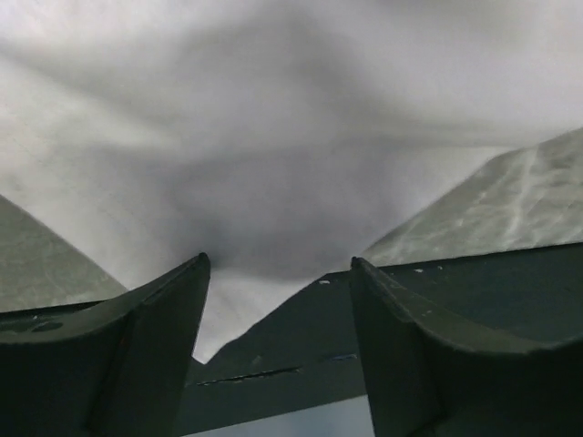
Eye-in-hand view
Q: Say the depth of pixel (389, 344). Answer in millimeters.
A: 89 millimeters, roughly.
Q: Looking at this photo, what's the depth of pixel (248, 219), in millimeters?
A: 143 millimeters from the camera.
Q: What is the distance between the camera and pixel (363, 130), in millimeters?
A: Maybe 132 millimeters.
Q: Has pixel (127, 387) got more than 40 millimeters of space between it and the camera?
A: Yep
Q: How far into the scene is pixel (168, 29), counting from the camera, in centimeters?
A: Close to 9.9 centimeters.
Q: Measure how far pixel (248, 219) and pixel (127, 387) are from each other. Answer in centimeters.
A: Approximately 7.6 centimeters.
